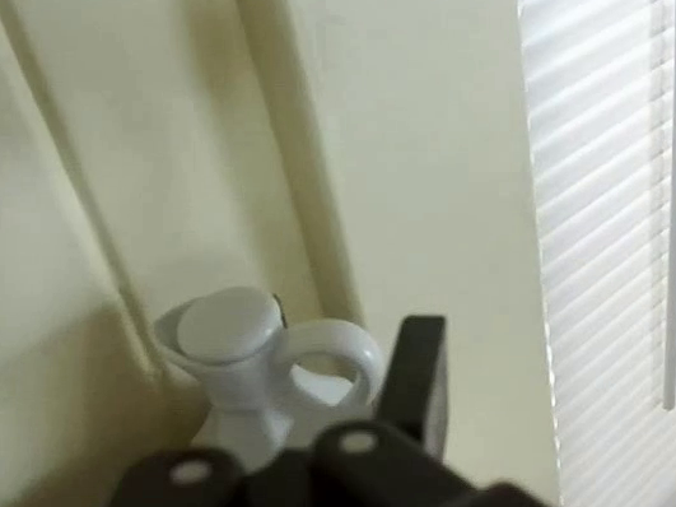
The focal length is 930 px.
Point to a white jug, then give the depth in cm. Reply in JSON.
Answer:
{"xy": [245, 376], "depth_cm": 25.5}

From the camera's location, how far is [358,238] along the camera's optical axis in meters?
0.300

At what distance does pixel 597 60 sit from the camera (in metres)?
0.493

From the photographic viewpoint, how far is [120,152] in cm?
26.2

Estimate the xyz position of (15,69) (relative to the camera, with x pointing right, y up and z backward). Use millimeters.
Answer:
(-74, 44, -240)

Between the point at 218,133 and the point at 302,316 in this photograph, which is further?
the point at 302,316

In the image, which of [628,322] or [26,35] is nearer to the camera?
[26,35]

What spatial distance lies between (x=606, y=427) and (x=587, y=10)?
323mm

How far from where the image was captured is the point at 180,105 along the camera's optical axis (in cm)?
26.6

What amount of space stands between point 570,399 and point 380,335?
1.083 ft

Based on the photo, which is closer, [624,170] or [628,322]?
[624,170]

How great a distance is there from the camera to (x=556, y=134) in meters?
0.495

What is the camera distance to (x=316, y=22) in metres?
0.260

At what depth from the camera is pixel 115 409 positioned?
293mm

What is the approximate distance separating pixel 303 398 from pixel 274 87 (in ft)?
0.291

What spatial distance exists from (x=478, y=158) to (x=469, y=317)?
6.5 centimetres

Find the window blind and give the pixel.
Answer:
[605, 105]

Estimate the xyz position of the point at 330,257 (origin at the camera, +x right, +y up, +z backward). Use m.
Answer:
(-0.002, -0.001, -0.304)

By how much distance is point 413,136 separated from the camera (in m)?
0.297
